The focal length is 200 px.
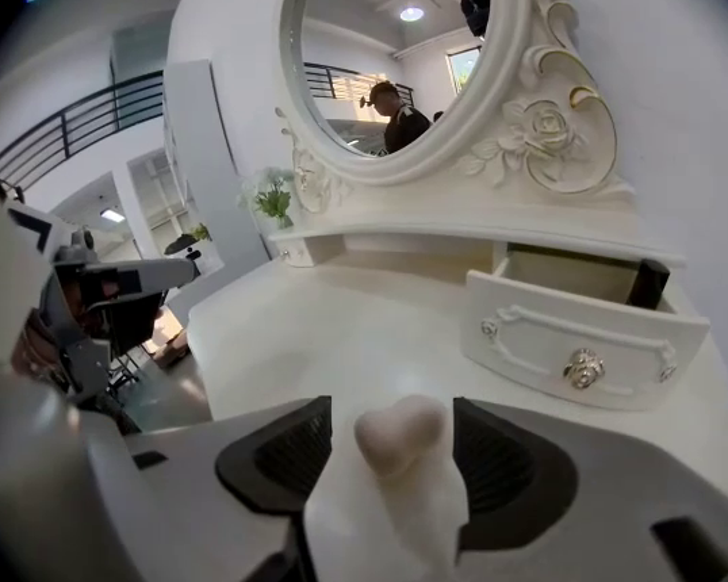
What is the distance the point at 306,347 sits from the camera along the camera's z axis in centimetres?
23.2

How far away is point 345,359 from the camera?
198 millimetres

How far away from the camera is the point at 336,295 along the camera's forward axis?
0.323m

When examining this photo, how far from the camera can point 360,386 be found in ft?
0.540

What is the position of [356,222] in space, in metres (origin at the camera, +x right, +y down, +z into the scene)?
(-0.013, -0.112, 0.328)

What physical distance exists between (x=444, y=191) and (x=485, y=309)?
0.788 feet

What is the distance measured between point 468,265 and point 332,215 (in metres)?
0.357

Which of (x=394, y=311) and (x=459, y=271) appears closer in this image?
(x=394, y=311)

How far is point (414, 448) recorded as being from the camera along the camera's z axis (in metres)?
0.089

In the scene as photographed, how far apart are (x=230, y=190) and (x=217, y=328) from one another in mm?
916

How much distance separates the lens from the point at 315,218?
0.549m

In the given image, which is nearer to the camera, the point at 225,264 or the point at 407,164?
the point at 407,164

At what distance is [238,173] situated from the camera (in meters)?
0.916

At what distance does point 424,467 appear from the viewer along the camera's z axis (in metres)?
0.094

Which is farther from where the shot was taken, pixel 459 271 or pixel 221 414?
pixel 459 271

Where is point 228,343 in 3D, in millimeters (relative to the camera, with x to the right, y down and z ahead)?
(-216, 80, 291)

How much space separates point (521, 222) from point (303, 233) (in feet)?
1.232
